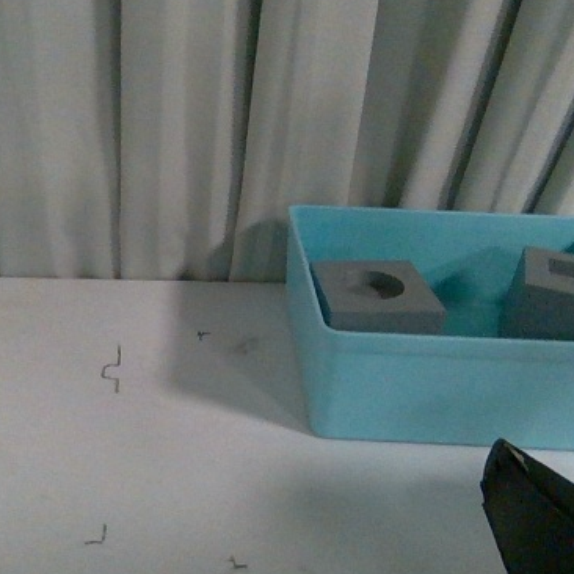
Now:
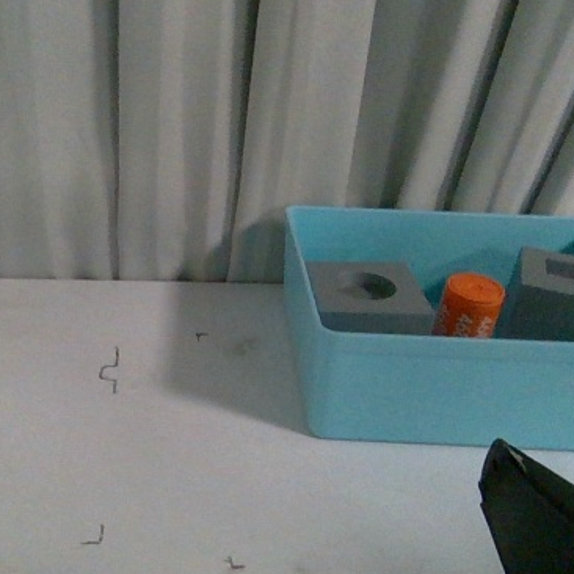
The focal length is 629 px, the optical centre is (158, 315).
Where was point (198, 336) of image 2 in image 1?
[200, 335]
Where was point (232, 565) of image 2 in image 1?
[235, 564]
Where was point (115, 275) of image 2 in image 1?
[117, 274]
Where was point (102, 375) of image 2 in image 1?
[104, 374]
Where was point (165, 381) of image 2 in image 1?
[167, 381]
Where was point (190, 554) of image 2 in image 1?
[193, 553]
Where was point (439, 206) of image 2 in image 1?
[442, 205]
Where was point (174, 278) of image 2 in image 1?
[176, 277]
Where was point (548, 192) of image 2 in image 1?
[550, 192]
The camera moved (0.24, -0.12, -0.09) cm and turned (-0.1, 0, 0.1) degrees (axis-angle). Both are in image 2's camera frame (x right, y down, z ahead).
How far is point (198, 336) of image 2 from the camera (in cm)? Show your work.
Match in image 1: (200, 335)
Lens distortion: small
Without the rotation = (200, 335) rotated by (0.1, 0, -0.1) degrees = (200, 334)
Parallax in x = 200 - 198 = 2 px, too small to triangulate
Depth by eye ≈ 60.4 cm
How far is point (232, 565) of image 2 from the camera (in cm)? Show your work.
Match in image 1: (235, 564)
Lens distortion: small
Without the rotation = (235, 564) rotated by (0.1, 0, -0.1) degrees = (235, 563)
Parallax in x = 235 - 232 = 3 px, too small to triangulate
Depth by eye ≈ 38.7 cm
